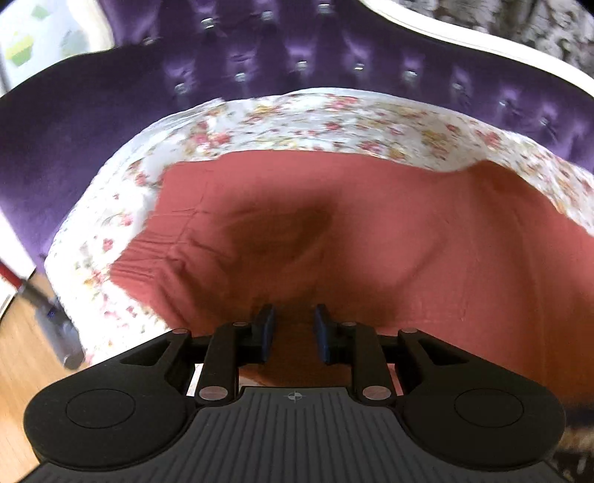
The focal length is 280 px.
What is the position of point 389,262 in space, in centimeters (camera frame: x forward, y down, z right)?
(17.0, 0.9, 6.2)

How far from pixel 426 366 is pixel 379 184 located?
0.543 feet

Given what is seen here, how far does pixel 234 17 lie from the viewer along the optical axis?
0.326 m

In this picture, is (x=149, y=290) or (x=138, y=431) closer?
(x=138, y=431)

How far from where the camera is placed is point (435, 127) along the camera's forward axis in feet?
1.070

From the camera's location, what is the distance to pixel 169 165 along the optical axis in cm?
23.8

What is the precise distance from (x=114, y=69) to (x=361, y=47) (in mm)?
396

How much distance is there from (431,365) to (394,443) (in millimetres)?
31

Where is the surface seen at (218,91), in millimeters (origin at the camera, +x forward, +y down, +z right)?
(408, -270, -130)

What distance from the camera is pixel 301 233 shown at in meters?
0.185

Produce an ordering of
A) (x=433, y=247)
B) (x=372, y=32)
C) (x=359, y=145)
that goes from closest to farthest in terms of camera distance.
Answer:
(x=433, y=247) → (x=359, y=145) → (x=372, y=32)

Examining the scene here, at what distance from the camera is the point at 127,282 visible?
0.492 ft

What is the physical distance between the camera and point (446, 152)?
28.5 cm

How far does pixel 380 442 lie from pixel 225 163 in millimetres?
226

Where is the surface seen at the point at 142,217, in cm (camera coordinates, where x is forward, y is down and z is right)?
(19.7, -2.5, -12.1)

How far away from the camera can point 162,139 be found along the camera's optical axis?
27.6 cm

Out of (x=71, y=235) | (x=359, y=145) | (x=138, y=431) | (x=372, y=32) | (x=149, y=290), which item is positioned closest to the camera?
(x=138, y=431)

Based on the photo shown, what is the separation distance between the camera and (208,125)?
0.304 meters

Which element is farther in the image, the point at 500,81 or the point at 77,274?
the point at 500,81

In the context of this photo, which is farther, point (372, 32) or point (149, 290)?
point (372, 32)

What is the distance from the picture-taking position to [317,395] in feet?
0.202

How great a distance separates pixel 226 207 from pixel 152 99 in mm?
300

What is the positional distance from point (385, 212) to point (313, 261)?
6.9cm
